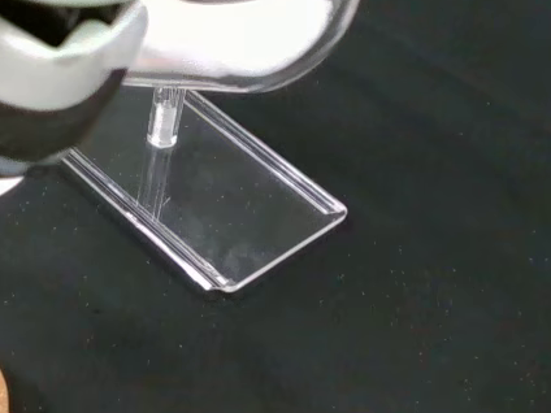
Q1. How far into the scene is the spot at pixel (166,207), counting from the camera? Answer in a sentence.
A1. The depth is 39.3 centimeters.

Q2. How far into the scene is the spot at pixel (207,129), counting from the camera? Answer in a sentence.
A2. The depth is 44.5 centimeters.

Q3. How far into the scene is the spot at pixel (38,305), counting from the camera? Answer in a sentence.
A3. The depth is 33.6 centimeters.

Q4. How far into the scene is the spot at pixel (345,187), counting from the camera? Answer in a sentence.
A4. The depth is 44.3 centimeters.

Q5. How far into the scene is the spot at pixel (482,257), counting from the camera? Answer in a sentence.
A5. The depth is 42.7 centimeters.

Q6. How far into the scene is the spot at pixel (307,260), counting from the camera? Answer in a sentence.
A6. The depth is 39.4 centimeters.

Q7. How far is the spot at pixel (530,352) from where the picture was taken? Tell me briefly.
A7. Close to 38.6 centimeters.

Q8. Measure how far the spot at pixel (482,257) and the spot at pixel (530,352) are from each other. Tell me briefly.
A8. Best guess: 6.1 centimeters.

